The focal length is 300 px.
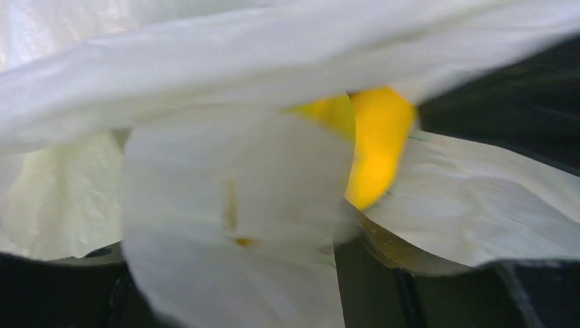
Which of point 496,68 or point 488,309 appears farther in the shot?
point 496,68

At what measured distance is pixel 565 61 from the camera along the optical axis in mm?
66

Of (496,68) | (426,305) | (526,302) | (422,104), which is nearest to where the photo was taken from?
(526,302)

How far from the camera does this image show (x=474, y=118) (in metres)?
0.09

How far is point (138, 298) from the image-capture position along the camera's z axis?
2.52 inches

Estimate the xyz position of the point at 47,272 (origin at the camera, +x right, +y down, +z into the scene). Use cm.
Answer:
(-3.5, 1.6, 4.2)

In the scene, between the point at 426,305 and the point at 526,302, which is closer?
the point at 526,302

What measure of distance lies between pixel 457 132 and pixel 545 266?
0.259 ft

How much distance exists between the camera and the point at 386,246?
3.35 inches

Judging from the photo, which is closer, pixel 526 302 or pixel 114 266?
pixel 526 302

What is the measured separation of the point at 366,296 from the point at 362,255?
0.035ft

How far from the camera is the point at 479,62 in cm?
8.8

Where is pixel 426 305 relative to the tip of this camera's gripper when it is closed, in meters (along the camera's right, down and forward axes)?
(0.031, 0.008, -0.097)

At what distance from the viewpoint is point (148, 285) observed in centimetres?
6.9

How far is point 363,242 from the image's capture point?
0.09 meters

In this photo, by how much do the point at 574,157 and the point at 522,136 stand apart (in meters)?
0.01

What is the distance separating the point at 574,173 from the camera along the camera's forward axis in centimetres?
8.8

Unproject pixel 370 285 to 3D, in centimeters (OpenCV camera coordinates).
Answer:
(2.1, 3.1, 7.7)

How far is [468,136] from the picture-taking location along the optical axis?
0.10 meters

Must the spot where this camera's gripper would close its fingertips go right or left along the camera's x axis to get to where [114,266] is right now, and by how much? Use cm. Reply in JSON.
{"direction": "left", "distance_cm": 3.0}

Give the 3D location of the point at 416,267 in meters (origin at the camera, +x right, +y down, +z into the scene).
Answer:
(0.028, 0.022, 0.065)

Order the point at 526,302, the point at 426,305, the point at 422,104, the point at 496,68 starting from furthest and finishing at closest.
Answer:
the point at 422,104 > the point at 496,68 > the point at 426,305 > the point at 526,302

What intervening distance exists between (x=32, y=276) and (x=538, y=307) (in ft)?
0.21

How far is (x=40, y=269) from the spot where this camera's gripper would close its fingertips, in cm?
11.2
